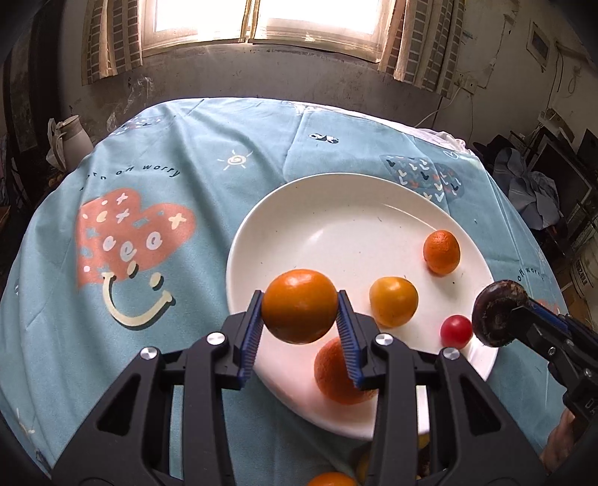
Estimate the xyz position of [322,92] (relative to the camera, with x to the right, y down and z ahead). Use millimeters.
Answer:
(102, -625, 845)

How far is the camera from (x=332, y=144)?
14.42 inches

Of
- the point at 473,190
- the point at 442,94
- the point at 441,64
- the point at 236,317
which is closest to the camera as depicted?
the point at 236,317

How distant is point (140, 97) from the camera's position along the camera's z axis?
2.149ft

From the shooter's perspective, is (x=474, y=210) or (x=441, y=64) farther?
(x=441, y=64)

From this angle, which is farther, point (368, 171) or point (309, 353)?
point (368, 171)

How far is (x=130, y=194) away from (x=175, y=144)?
111 millimetres

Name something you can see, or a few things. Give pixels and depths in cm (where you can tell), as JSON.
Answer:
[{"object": "dark fruit", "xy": [497, 312]}, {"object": "white jug", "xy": [73, 140]}, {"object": "white plate", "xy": [336, 209], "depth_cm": 24.1}, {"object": "mandarin", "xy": [441, 251], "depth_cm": 19.1}, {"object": "small red fruit", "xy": [456, 331], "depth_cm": 14.3}, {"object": "yellow fruit", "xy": [393, 301], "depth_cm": 14.8}]

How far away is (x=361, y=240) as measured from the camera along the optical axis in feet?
0.734

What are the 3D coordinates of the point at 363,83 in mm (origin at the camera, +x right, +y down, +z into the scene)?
(280, -669, 807)

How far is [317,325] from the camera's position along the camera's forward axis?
0.097m

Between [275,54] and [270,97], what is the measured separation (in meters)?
0.197

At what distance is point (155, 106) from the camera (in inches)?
17.01

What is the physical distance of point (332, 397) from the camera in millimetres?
108

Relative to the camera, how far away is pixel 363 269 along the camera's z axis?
20.1cm

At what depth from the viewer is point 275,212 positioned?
20.8 centimetres

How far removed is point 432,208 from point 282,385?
24.4 cm

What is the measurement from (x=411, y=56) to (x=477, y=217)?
2.153 feet
